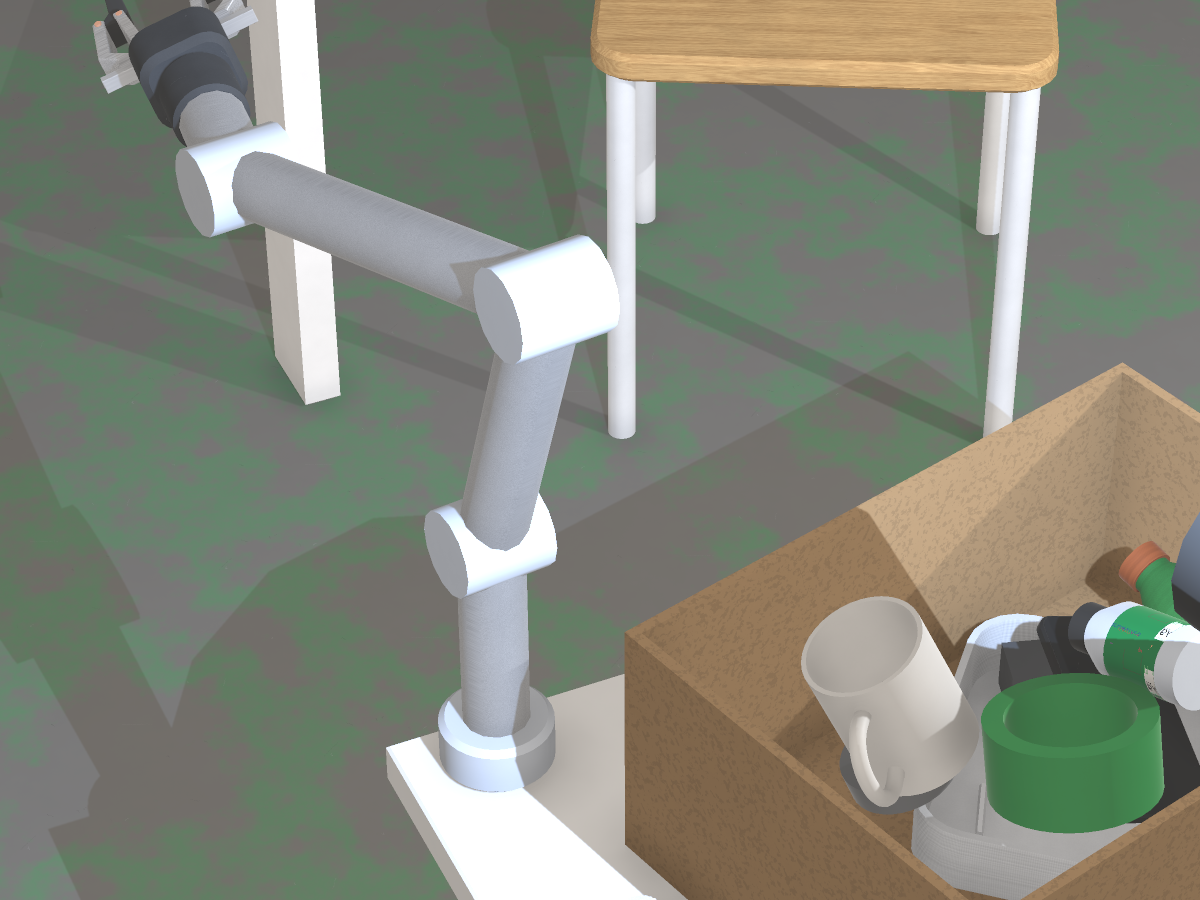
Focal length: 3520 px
(1) Is the bottle @ 1141,649 or is the spot at pixel 363,680 the farther one from the camera?
Solution: The spot at pixel 363,680
(2) How far is the mug @ 890,698 from where the picture was taken in metres?
Solution: ~1.99 metres
(3) 6 metres — is the spot at pixel 457,32 closer than that to the camera?
Solution: Yes
(4) Between the mug @ 890,698 and the bottle @ 1141,649, how far is it in metres?
Solution: ~0.15 metres
(5) How far away does the spot at pixel 1001,696 sit from the point where this was shot in metres?
Solution: ~2.03 metres
(6) Measure the spot at pixel 1001,696 to the spot at pixel 511,635, straight line. (in metres)
Solution: ~0.29 metres
(7) How far away from the viewer does the spot at pixel 511,635 sit in metres?
Solution: ~2.08 metres
